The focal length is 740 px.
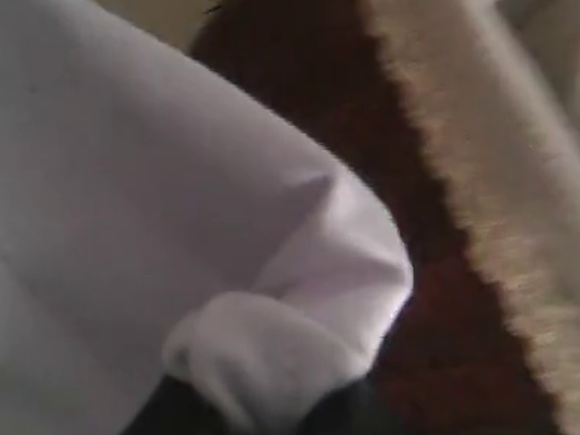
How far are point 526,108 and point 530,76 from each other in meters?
0.019

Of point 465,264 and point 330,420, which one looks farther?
point 465,264

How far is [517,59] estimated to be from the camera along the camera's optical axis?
0.297 metres

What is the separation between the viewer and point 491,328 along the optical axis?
1.062 ft

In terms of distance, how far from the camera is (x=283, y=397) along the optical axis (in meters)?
0.092

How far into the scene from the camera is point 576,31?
1.575 ft

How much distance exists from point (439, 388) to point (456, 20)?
0.564ft

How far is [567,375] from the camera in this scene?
30.1 cm

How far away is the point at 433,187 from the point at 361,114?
5.1 centimetres

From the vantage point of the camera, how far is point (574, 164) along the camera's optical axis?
283 millimetres

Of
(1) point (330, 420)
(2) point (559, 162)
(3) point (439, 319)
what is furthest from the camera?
(3) point (439, 319)

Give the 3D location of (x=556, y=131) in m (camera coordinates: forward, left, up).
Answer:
(0.287, -0.100, 0.033)

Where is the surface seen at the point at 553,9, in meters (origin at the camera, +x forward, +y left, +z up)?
(0.490, -0.171, 0.135)

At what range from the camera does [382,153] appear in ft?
1.135

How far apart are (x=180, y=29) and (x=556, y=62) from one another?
35.4 centimetres

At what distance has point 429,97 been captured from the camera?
12.42 inches

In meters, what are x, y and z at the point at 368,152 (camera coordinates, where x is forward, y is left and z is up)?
(0.352, -0.037, 0.031)

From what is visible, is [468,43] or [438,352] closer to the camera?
[468,43]

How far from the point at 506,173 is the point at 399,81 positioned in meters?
0.064

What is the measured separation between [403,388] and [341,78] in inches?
6.23

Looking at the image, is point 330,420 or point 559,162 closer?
point 330,420

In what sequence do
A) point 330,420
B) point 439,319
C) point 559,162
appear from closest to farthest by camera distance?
1. point 330,420
2. point 559,162
3. point 439,319

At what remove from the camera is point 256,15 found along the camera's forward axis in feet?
1.297
